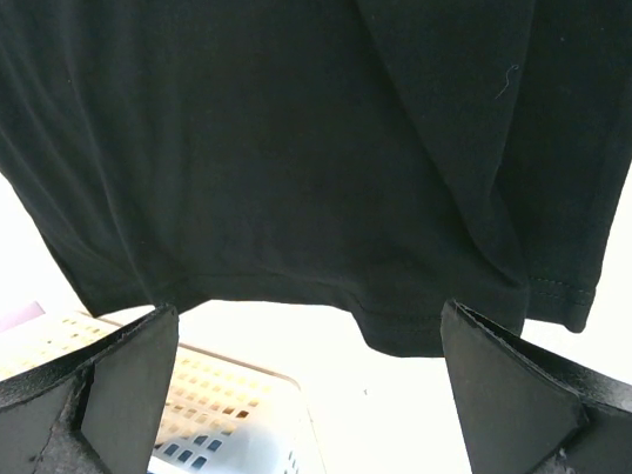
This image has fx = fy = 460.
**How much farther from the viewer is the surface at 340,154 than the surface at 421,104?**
About 0.045 metres further away.

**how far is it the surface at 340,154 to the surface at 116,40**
It comes to 0.119 metres.

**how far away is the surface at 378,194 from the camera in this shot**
0.198 metres or so.

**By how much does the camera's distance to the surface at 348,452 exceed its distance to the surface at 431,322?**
I'd say 0.159 metres.

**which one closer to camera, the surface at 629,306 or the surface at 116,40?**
The surface at 629,306 is nearer the lens.

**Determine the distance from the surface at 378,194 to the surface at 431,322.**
It's about 0.060 metres.

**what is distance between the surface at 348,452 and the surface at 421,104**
About 0.296 metres, straight-line.

